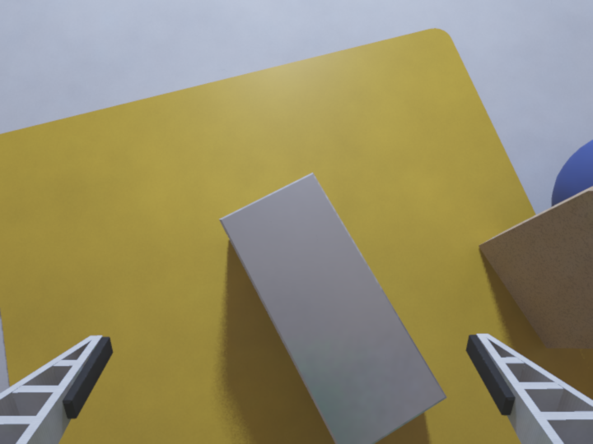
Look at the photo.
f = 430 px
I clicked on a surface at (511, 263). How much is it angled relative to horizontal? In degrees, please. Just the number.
90

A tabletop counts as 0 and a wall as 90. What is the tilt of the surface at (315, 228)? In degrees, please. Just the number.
0

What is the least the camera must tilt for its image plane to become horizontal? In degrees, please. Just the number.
16

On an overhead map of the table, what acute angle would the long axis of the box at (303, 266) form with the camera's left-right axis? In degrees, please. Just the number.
61

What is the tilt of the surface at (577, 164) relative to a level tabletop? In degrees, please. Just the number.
78

